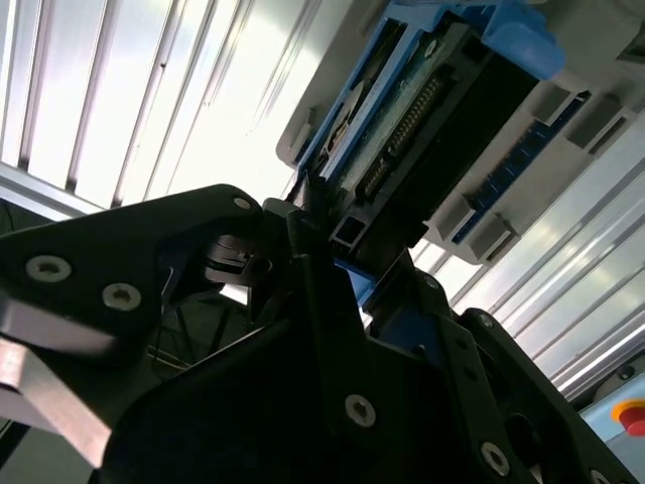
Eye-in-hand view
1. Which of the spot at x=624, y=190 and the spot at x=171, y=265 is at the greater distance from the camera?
the spot at x=624, y=190
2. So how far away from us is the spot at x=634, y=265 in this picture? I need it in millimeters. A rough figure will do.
361 mm
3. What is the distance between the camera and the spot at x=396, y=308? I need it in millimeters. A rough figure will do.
122 mm
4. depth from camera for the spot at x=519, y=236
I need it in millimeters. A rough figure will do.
317 mm
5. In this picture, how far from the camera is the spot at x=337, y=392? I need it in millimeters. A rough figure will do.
66 mm
